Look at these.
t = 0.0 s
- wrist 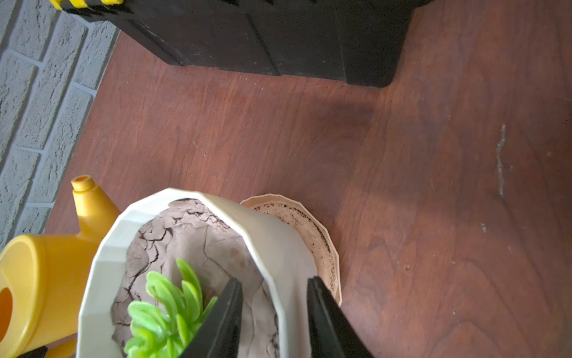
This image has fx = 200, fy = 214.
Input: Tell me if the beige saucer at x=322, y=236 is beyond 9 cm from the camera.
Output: Yes
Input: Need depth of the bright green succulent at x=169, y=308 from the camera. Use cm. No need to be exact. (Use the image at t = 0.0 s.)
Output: 10 cm
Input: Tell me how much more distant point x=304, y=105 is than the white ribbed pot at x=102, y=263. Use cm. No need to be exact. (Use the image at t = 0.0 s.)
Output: 10 cm
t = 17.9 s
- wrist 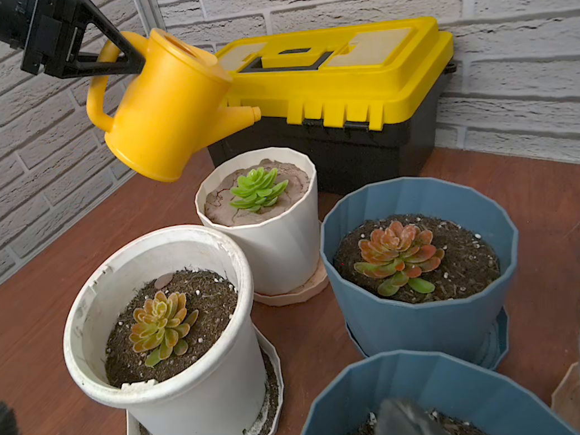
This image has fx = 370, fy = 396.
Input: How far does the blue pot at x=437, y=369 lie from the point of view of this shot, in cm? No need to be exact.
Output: 26 cm
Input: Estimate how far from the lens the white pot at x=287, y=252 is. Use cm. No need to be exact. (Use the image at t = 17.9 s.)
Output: 41 cm
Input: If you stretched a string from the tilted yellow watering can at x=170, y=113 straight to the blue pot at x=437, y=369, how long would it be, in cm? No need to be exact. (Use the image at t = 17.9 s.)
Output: 29 cm
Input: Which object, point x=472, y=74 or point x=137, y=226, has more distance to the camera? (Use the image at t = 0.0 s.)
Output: Point x=472, y=74
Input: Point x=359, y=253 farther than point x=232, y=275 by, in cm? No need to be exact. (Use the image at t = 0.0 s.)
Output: 8 cm
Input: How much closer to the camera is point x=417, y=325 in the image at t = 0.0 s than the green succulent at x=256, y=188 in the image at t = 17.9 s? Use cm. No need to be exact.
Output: 25 cm
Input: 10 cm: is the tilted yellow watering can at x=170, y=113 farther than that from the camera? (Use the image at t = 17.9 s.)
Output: Yes
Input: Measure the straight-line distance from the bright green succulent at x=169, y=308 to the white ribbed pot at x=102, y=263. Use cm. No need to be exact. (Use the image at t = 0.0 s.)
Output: 6 cm
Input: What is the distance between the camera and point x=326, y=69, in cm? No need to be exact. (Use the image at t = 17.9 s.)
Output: 47 cm
